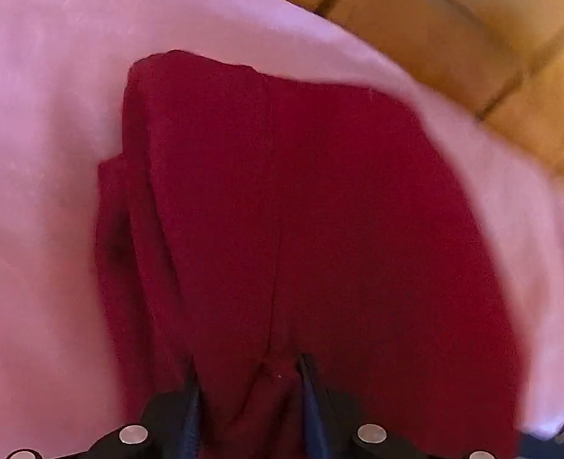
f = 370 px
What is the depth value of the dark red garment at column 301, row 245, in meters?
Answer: roughly 0.140 meters
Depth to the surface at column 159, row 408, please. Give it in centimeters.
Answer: roughly 8.5 centimeters
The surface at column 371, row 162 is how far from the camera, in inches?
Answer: roughly 7.1 inches
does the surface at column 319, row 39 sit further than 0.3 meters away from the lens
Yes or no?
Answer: yes
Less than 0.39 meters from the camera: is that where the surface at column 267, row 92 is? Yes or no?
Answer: yes
